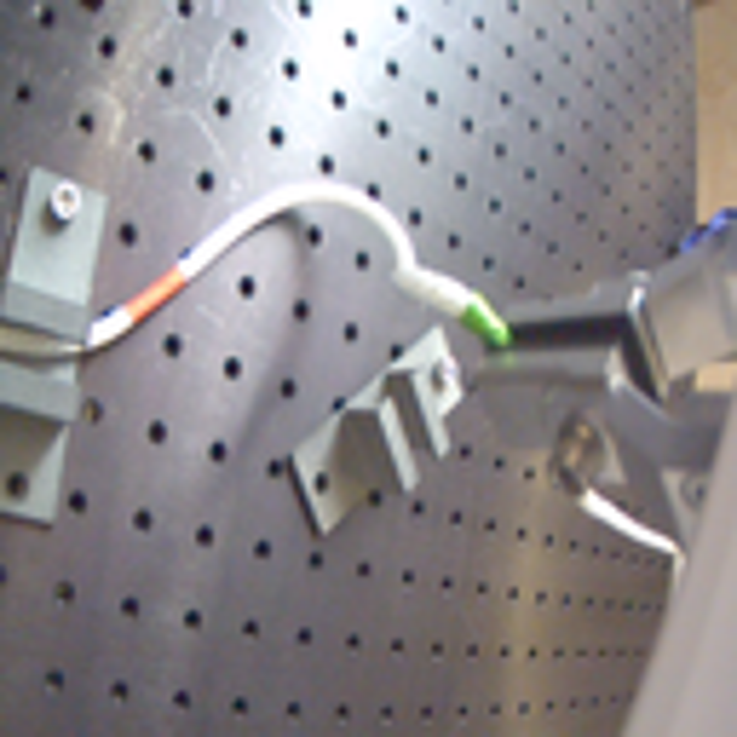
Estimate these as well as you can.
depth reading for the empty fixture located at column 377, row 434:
23.5 cm
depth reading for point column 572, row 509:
34.5 cm
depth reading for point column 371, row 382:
26.2 cm
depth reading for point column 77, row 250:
17.7 cm
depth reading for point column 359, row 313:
25.9 cm
